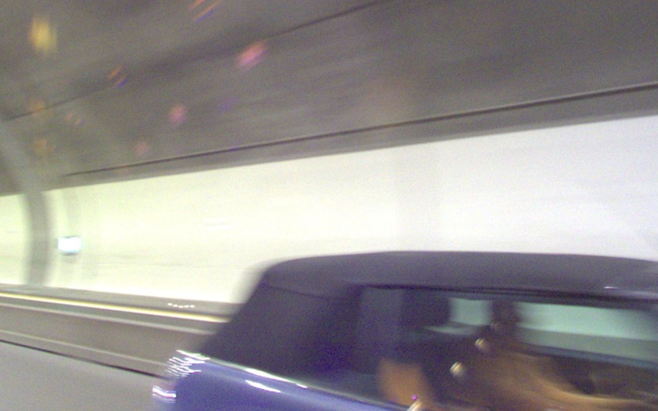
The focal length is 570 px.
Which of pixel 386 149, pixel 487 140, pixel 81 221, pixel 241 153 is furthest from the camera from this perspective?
pixel 81 221

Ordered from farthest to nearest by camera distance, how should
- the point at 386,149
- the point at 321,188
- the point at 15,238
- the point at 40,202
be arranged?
the point at 15,238 > the point at 40,202 > the point at 321,188 > the point at 386,149

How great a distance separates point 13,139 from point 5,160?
4.41 feet

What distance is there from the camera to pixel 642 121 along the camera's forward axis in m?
8.41

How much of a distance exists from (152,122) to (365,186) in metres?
5.50

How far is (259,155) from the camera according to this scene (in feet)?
39.1

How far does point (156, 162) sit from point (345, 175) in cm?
530

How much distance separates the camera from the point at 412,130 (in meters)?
10.1

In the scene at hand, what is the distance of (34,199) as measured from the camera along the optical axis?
17110 millimetres

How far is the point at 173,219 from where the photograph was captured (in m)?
13.8

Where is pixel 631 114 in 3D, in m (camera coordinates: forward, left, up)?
(8.47, -4.04, 1.18)

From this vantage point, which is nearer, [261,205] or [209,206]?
[261,205]

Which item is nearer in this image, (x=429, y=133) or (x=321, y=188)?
(x=429, y=133)

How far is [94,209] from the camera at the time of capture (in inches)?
614

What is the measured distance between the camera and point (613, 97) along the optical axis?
335 inches

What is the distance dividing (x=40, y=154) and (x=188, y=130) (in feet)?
20.5

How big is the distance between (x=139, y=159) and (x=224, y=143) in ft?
9.80

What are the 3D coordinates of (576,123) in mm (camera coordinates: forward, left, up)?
(8800, -3479, 1127)

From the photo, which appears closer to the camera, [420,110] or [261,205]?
[420,110]

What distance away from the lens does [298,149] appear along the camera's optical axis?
11.4 m

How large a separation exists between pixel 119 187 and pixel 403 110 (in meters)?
8.35

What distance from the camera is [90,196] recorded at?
15.6 metres

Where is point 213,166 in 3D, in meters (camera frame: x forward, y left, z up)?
(12.70, 2.60, 0.85)
